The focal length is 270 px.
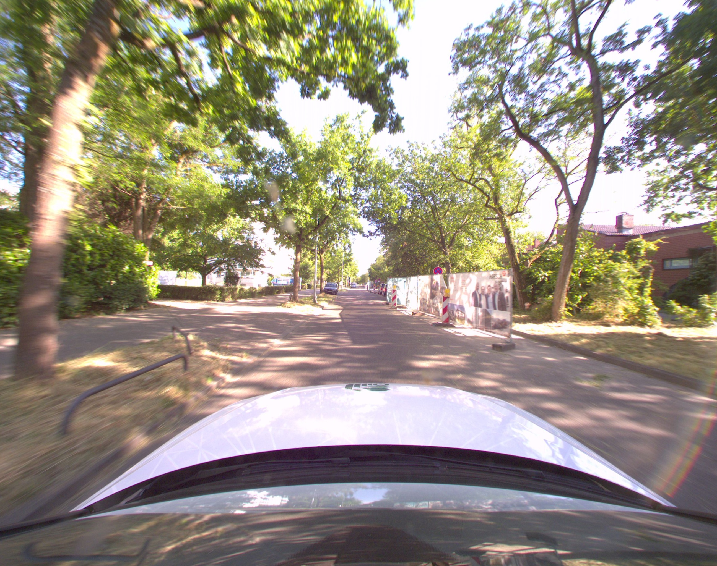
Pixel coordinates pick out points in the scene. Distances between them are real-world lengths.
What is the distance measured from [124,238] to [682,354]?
1713cm

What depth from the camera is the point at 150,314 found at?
32.4 feet

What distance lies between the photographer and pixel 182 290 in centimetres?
1656

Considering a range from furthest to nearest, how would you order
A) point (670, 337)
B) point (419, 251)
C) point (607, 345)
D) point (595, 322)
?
point (419, 251) > point (595, 322) > point (670, 337) > point (607, 345)

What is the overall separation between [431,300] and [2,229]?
13.3 meters

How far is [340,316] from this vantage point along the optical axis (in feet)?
40.7

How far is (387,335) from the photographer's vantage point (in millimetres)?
7957

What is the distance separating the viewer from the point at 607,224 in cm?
2881

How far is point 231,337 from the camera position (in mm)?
7105

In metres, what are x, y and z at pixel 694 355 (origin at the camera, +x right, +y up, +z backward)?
(7.11, -1.57, -5.77)

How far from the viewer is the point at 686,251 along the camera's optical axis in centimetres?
1899

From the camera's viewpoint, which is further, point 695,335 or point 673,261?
point 673,261

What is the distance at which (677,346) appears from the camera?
21.6 feet

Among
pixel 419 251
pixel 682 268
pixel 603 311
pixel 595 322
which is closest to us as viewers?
pixel 595 322

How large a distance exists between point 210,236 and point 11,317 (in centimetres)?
1292

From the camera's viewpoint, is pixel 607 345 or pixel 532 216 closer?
pixel 607 345

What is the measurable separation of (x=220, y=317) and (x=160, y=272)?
4.81 meters

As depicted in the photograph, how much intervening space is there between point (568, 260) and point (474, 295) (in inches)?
259

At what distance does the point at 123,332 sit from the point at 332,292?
27.0m

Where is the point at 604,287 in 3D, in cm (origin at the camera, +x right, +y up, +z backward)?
(944, -25, -1050)

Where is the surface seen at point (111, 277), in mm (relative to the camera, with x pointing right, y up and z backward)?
(-9020, 155, -9612)

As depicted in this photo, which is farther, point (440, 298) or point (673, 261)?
point (673, 261)

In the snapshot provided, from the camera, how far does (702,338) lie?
25.0 ft
